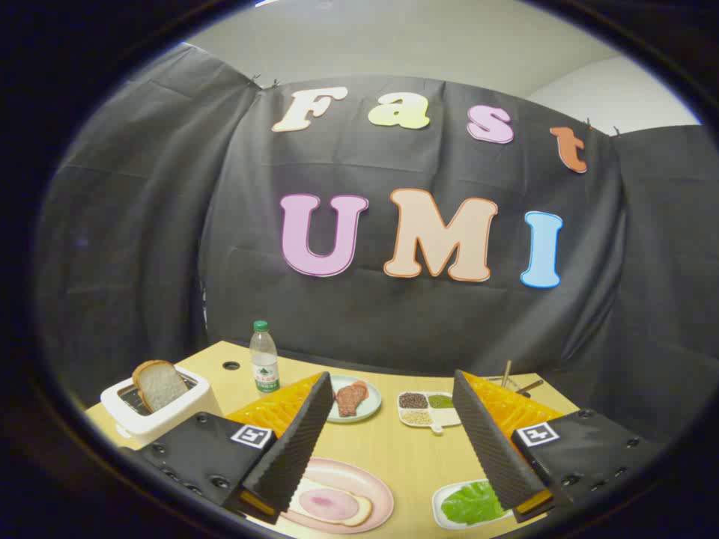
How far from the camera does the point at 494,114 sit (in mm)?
709

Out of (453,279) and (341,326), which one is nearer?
(453,279)

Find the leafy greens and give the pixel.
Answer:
(469, 503)

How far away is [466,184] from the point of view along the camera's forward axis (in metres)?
0.744

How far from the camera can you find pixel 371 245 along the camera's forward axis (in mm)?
803

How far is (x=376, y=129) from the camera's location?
0.783 meters

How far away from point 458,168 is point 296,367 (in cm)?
94.8

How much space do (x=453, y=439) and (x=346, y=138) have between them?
1100 millimetres

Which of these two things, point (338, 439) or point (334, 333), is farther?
point (334, 333)

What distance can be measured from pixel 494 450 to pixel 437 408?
546mm

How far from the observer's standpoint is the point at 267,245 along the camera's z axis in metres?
0.860

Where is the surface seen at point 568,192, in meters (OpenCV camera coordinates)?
(0.805, -0.372, 0.667)

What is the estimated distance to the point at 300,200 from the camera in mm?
836

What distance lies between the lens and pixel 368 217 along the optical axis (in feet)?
2.622

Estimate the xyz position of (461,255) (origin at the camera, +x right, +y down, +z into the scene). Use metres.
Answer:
(0.334, -0.055, 0.757)

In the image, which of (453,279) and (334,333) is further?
(334,333)

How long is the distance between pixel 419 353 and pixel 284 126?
1166 millimetres

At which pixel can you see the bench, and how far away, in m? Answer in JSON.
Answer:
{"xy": [393, 448], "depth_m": 0.360}

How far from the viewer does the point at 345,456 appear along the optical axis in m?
0.335
